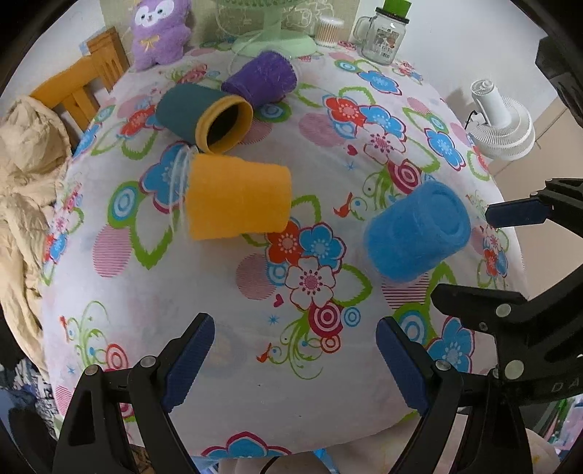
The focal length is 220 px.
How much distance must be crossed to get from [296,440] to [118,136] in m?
0.42

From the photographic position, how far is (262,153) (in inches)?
8.56

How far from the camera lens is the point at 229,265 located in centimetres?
18.1

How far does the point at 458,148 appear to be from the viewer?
0.885ft

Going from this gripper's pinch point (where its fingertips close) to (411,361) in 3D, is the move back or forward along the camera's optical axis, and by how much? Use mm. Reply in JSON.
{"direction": "back", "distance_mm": 57}

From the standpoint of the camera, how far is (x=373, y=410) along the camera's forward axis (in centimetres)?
15.5

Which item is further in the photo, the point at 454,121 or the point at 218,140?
the point at 454,121

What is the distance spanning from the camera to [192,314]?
167 millimetres

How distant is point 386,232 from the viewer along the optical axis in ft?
0.53

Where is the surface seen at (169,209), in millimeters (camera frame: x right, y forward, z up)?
(-120, 191, 43)

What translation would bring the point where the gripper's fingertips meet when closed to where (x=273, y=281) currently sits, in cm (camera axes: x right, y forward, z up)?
(-1.6, 5.1, 1.2)

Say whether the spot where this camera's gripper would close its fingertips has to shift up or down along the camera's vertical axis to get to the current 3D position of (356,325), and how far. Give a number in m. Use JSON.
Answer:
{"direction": "down", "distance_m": 0.025}

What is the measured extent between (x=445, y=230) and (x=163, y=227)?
0.23m

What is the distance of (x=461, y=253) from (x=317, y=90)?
0.29 metres

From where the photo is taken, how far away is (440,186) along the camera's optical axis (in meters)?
0.13

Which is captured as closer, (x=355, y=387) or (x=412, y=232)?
(x=412, y=232)

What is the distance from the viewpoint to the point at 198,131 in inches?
6.61

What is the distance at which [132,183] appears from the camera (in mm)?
195

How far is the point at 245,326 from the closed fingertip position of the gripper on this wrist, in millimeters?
58

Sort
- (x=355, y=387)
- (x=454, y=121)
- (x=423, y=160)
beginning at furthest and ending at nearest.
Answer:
(x=454, y=121) > (x=423, y=160) > (x=355, y=387)

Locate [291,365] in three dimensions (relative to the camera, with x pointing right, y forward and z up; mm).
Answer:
(-2, 163, -89)

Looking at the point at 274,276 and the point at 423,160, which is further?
the point at 423,160

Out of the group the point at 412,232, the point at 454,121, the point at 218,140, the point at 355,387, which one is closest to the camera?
the point at 412,232

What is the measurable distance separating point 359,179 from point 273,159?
0.09 meters

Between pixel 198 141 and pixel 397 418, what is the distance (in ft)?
1.05

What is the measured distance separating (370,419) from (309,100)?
1.228 feet

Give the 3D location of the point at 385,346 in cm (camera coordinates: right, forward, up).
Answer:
(4.7, 10.1, -4.7)
